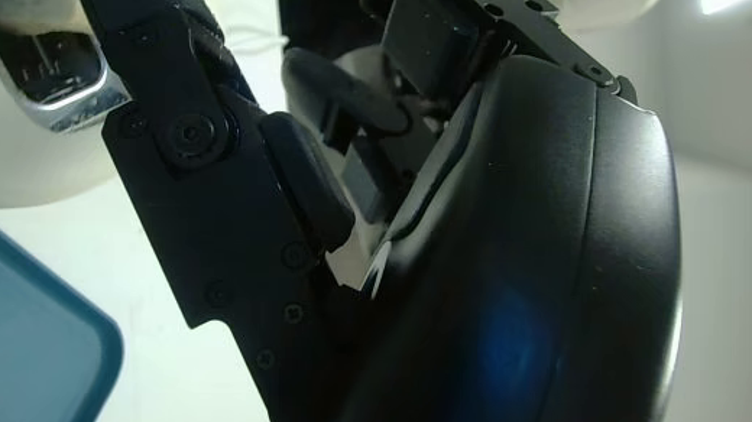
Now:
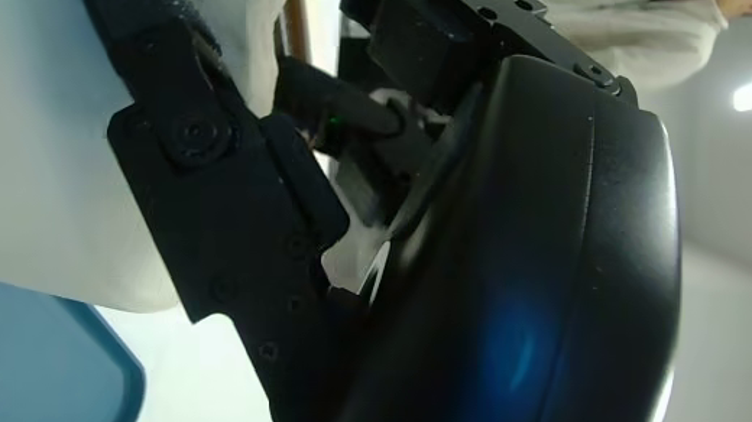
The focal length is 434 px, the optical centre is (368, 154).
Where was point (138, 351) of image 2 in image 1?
[110, 309]
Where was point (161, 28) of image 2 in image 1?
on the gripper
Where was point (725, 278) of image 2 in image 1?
[709, 179]
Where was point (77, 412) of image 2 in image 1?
[54, 371]
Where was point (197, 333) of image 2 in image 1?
hidden
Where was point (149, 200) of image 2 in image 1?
on the gripper
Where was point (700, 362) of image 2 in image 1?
[694, 261]
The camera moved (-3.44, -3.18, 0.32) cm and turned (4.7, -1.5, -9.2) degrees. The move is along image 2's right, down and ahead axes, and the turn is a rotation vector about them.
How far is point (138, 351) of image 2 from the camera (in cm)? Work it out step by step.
Same point in image 1: (110, 309)
Lens distortion: small
Corrected for the turn = (110, 309) rotated by (-4.7, 1.5, 9.2) degrees = (93, 304)
Parallax in y = 304 - 351 = -47 px
Pixels from centre = 304 - 154 = 150 px
Depth = (focal length * move down - pixels from centre * move ahead) / parallax = (434 * (-3.18) - 150 * 0.32) / (-47) = (-1380.12 - 48) / (-47) = -1428.12 / (-47) = 30.4 cm
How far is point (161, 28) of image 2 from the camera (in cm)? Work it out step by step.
Same point in image 1: it moves with the camera, so can't triangulate
Depth by eye ~ 7.5 cm
